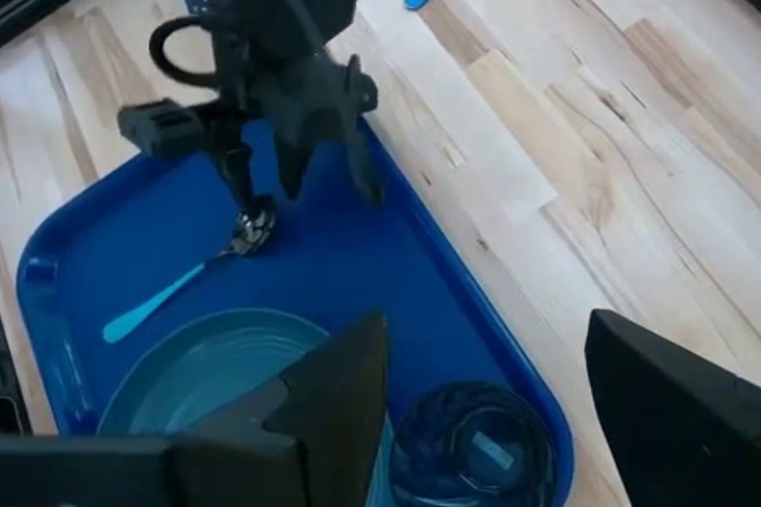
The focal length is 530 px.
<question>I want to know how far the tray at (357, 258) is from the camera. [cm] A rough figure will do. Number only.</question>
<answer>45</answer>
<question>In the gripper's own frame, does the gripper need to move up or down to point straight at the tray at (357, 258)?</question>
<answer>down</answer>
